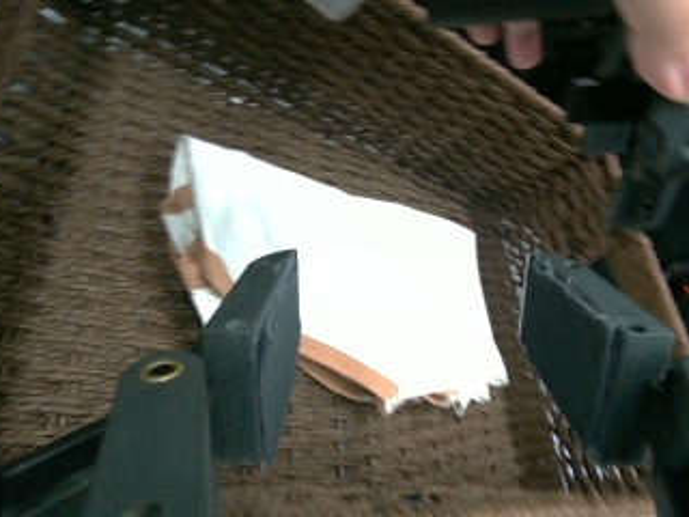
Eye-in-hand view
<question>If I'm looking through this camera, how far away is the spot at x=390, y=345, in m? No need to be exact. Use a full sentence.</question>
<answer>Looking through the camera, the spot at x=390, y=345 is about 0.27 meters away.</answer>
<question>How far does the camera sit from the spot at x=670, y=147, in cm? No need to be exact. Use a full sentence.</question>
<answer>From the viewpoint of this photo, the spot at x=670, y=147 is 16 centimeters away.</answer>
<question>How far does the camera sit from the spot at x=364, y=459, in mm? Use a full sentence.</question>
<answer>The spot at x=364, y=459 sits 253 millimeters from the camera.</answer>
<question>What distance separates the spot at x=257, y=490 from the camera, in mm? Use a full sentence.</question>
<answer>The distance from the camera to the spot at x=257, y=490 is 211 millimeters.</answer>
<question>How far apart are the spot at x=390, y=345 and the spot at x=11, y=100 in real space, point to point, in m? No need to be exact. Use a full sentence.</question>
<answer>The distance from the spot at x=390, y=345 to the spot at x=11, y=100 is 0.23 meters.</answer>
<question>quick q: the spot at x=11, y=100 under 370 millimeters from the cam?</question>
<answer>yes</answer>
